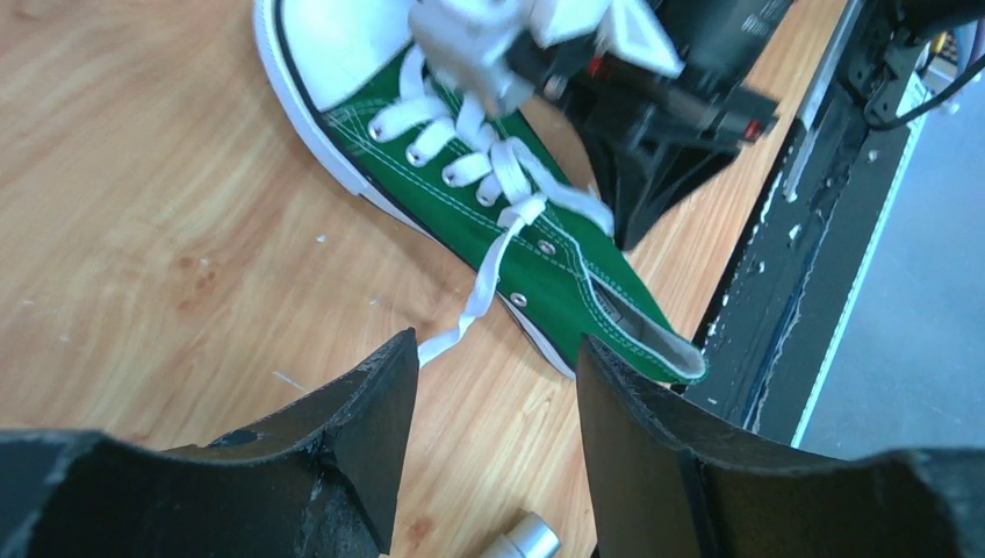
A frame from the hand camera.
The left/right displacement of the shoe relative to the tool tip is 1.6 cm left.
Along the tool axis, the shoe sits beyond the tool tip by 8.7 cm.
